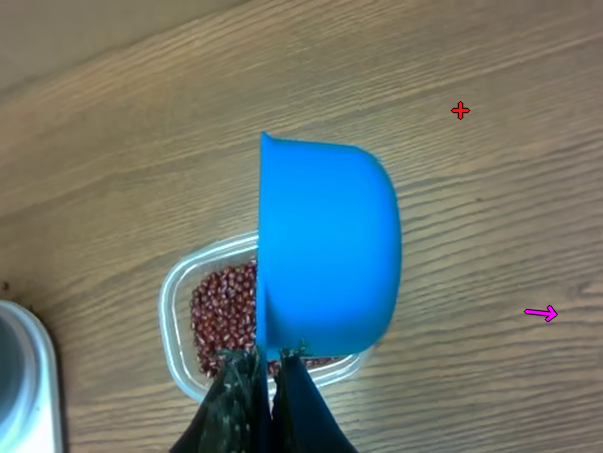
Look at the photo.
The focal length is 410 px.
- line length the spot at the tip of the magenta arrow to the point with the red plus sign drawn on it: 192 millimeters
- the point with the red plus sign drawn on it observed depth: 384 millimeters
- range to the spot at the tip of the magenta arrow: 339 millimeters
